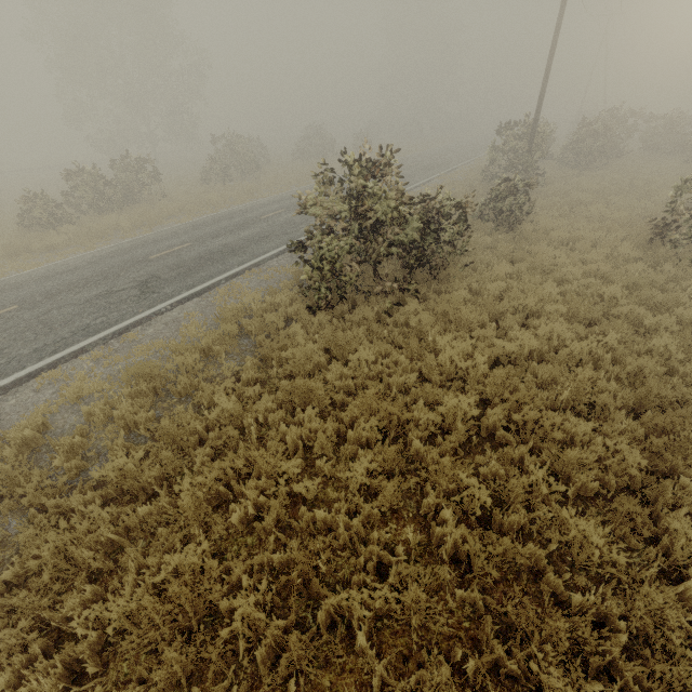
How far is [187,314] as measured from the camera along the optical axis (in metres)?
9.19

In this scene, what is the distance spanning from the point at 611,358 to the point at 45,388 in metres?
11.2

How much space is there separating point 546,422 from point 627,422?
1.42m

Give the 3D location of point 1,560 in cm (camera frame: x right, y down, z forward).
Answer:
(-428, 267, 430)

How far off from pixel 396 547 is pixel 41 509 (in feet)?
15.9

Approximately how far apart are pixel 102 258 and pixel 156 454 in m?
10.7

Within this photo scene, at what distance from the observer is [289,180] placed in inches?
996

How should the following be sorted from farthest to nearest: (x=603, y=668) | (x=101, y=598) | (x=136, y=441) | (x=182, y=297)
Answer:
(x=182, y=297) > (x=136, y=441) > (x=101, y=598) > (x=603, y=668)

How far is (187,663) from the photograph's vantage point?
10.7ft

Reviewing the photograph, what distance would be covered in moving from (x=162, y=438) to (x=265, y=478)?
1.85 meters

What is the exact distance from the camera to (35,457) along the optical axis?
5477 millimetres

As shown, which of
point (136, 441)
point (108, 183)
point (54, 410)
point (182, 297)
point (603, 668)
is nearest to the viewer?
point (603, 668)

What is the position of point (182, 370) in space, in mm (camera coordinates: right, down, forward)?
(-3127, 464, 6605)

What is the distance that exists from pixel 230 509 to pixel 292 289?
6.87 metres

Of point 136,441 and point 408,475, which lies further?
point 136,441

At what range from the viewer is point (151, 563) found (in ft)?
12.8

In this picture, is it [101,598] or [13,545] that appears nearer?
[101,598]

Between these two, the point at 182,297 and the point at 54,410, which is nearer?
the point at 54,410

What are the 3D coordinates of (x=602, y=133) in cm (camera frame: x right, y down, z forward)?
(1766, -1461, 2380)

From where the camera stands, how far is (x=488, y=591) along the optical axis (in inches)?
150

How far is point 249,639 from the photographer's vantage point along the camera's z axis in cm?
357

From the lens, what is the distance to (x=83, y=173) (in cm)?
1827
